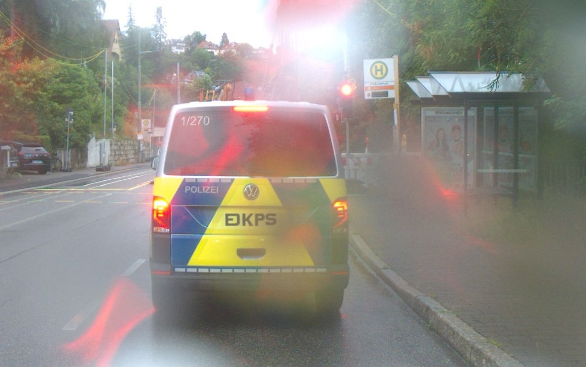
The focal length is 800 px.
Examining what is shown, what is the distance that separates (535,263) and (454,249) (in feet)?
4.56

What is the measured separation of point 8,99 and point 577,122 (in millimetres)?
18692

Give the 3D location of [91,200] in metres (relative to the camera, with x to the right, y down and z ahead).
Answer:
(-5.41, 0.44, 21.25)

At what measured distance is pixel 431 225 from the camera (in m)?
14.5

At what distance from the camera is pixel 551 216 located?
12.9m

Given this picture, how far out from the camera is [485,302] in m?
7.62

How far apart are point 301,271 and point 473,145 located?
13.1 m

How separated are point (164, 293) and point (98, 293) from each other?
1713mm

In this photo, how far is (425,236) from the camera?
13121mm

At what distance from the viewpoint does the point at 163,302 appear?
713cm

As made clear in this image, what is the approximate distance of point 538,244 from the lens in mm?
11968

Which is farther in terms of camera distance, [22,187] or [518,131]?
[22,187]

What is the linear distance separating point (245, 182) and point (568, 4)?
30.6 feet

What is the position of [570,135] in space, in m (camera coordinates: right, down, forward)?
(7.70, -1.28, 22.92)

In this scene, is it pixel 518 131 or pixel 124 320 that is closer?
pixel 124 320

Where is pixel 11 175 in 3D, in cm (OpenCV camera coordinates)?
(-1129, -28, 3143)

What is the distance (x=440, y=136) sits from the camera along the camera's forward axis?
19330 millimetres

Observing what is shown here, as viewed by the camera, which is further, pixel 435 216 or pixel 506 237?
pixel 435 216

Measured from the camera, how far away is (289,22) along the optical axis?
2283 inches

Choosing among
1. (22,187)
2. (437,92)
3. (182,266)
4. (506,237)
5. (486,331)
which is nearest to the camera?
(486,331)

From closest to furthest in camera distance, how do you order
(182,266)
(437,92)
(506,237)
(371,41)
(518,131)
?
(182,266)
(506,237)
(437,92)
(518,131)
(371,41)

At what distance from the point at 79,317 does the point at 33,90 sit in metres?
24.0

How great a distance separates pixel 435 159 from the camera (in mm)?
19415
